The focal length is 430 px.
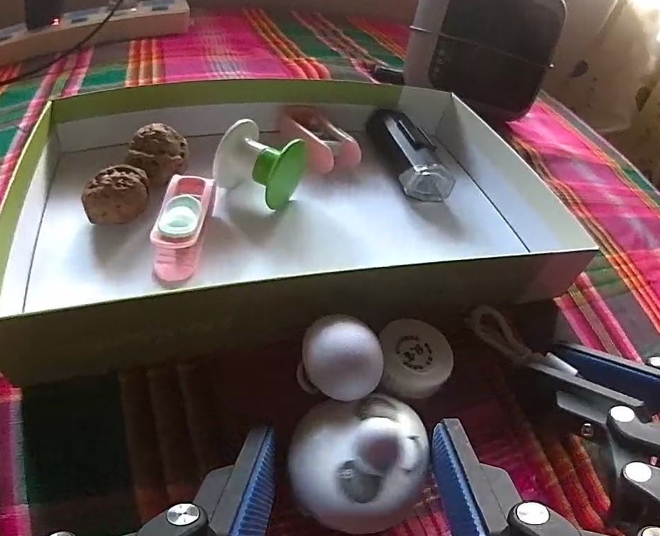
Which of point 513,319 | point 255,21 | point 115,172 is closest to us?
point 115,172

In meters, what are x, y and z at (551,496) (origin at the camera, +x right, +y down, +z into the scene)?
(0.078, 0.079, 0.122)

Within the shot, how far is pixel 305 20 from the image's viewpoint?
1.523 ft

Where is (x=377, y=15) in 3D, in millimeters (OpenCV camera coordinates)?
(62, -369, 546)

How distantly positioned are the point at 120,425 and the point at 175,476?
2.4 centimetres

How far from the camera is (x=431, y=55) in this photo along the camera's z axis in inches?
11.45

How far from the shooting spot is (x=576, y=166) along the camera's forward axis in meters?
0.323

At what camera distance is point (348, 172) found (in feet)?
0.739

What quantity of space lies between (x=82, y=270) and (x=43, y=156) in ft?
0.228

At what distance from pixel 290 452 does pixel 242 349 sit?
41 millimetres

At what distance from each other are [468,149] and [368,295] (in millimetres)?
159

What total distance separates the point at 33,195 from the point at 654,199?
1.592 ft

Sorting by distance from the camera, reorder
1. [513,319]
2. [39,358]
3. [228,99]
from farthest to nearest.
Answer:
[228,99], [513,319], [39,358]

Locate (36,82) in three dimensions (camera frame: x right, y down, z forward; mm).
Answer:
(-238, -158, 268)

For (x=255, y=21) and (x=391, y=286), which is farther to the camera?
(x=255, y=21)

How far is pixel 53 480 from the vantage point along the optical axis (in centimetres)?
9.8

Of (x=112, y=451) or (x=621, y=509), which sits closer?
(x=621, y=509)

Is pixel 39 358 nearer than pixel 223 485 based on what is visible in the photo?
No

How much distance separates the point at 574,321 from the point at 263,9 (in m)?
0.506

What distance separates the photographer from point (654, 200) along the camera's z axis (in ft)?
1.104

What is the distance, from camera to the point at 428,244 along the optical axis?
19.9cm

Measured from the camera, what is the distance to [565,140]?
36.1cm

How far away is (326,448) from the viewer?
104mm
